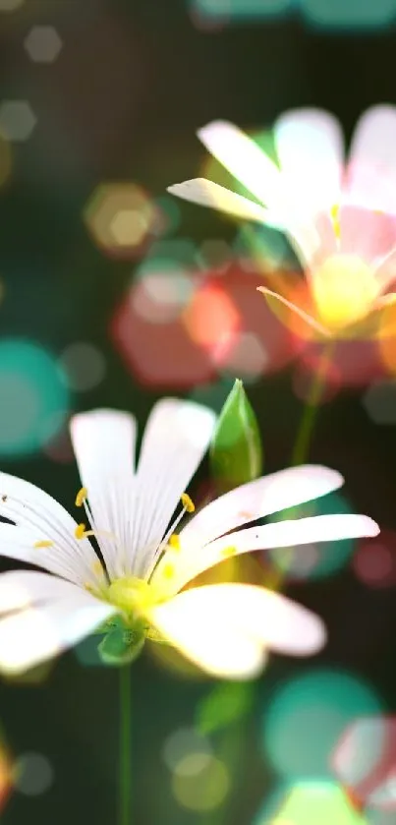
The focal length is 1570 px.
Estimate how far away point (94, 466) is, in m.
0.099
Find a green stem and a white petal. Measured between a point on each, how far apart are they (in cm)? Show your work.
Green stem: pixel (311, 410), depth ~ 10.8 cm
White petal: pixel (262, 541), depth ~ 8.9 cm
Offset across the image ~ 0.8 cm
Depth offset = 10.8 - 8.9 = 1.9 cm
Distance = sqrt(offset across the image**2 + depth offset**2) = sqrt(0.8**2 + 1.9**2) = 2.1 cm
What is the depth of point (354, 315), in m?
0.100
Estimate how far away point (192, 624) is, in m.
0.085
